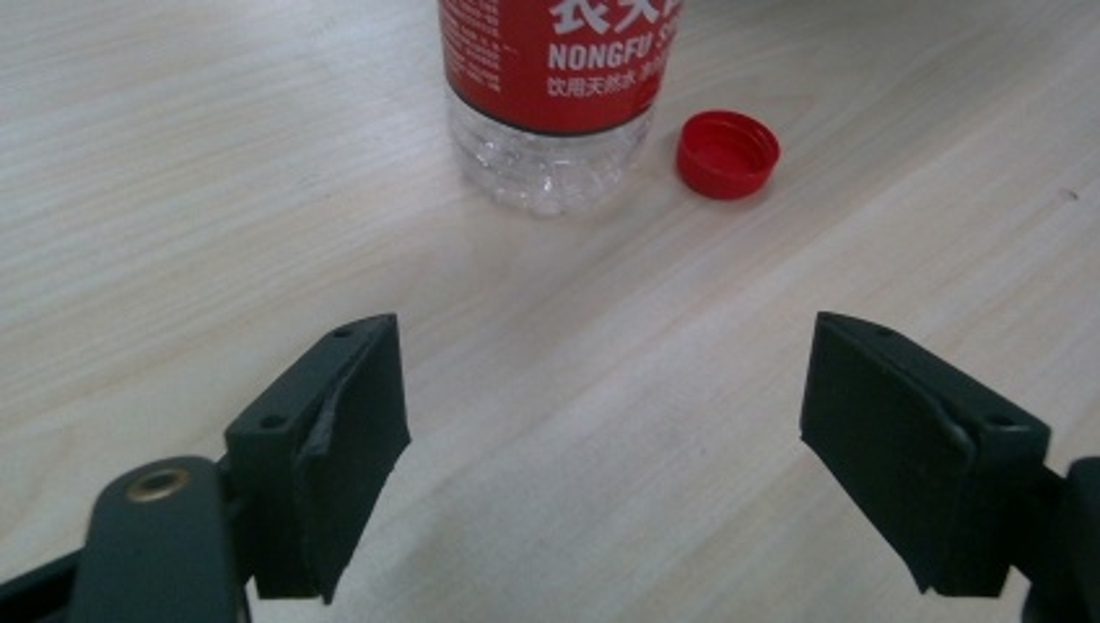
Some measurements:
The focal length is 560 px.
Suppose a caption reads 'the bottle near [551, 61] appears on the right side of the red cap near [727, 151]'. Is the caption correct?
no
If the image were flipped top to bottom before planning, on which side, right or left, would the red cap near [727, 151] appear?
right
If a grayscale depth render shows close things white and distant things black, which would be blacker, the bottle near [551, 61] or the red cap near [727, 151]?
the red cap
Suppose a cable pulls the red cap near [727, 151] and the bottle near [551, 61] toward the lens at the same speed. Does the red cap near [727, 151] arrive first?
no
